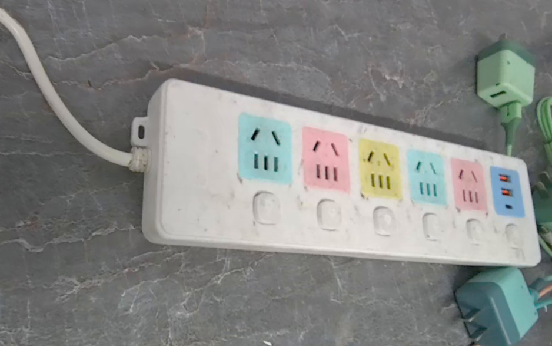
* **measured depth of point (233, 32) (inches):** 10
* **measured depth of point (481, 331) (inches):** 12
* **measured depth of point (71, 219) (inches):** 7
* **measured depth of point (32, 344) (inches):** 6
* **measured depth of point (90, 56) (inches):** 8
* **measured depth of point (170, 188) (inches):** 7
